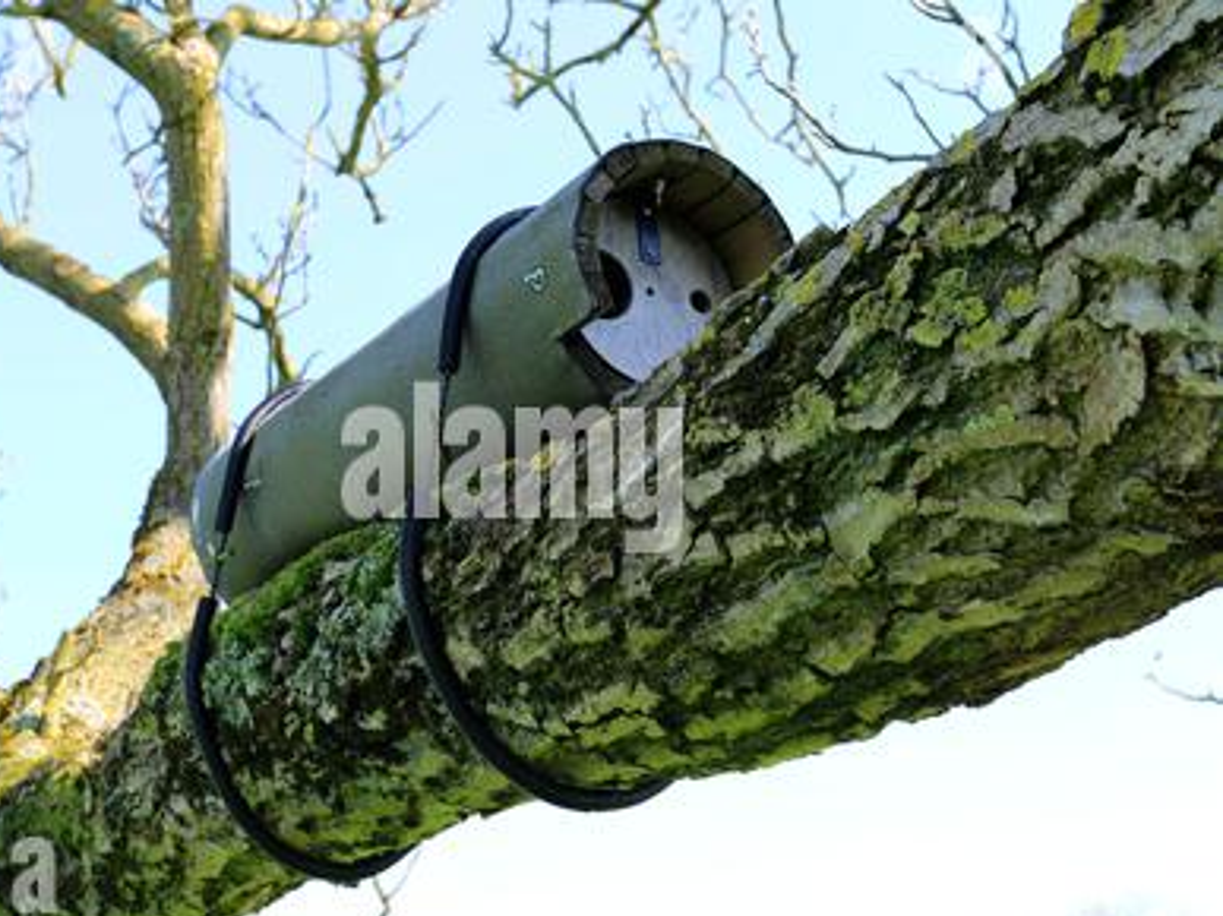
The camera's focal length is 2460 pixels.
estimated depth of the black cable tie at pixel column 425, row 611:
2.04 m.
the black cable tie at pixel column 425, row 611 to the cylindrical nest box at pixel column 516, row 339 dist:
0.26 m.
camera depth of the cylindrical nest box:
2.14 m.
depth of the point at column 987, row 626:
1.73 m.
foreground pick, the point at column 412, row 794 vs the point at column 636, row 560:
The point at column 636, row 560.
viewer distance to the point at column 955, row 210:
1.69 m.
